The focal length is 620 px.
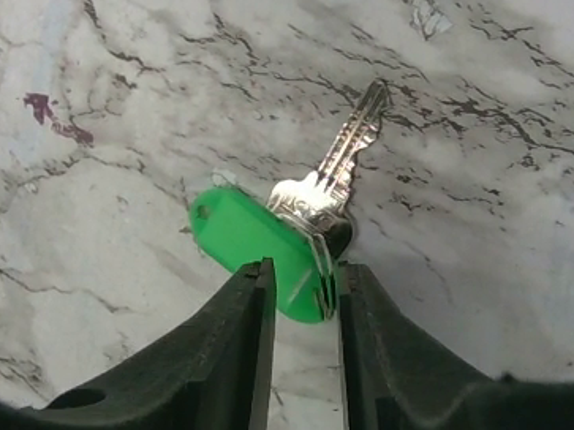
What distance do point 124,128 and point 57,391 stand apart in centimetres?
10.2

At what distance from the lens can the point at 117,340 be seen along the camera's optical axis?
204 millimetres

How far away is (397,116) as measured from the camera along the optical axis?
0.487ft

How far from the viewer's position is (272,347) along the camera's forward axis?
0.548 ft

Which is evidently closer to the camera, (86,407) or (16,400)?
(86,407)

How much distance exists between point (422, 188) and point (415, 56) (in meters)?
0.03

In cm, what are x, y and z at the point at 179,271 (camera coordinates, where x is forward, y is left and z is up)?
(18.6, 3.1, -1.6)

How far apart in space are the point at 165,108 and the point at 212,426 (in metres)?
0.11

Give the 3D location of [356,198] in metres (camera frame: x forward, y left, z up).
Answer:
(0.159, -0.018, 0.004)

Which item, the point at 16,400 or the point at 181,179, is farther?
the point at 16,400

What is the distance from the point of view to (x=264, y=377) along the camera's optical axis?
0.468ft

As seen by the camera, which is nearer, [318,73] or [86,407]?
[86,407]

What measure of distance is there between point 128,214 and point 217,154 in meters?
0.04

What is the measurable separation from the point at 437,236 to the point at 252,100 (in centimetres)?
5.9

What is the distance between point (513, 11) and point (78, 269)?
0.15m

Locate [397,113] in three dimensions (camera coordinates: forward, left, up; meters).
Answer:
(0.148, -0.027, 0.025)

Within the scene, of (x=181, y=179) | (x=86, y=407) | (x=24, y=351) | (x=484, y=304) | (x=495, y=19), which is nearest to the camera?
(x=86, y=407)

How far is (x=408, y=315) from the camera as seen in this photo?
0.16 meters

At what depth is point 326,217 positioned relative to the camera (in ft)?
0.53

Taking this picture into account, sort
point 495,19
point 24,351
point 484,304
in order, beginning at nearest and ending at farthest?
point 495,19 → point 484,304 → point 24,351

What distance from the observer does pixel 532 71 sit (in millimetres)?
134

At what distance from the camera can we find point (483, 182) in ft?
0.48

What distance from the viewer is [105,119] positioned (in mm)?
179
